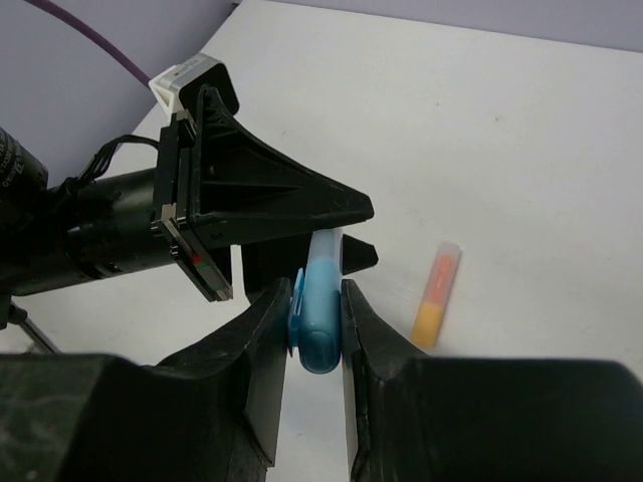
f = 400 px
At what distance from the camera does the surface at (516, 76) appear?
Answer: 51.3 centimeters
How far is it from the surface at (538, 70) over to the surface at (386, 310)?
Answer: 37.0 centimeters
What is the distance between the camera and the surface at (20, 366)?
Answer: 3.4 centimeters
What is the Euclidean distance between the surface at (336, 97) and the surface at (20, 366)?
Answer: 60.3 centimeters
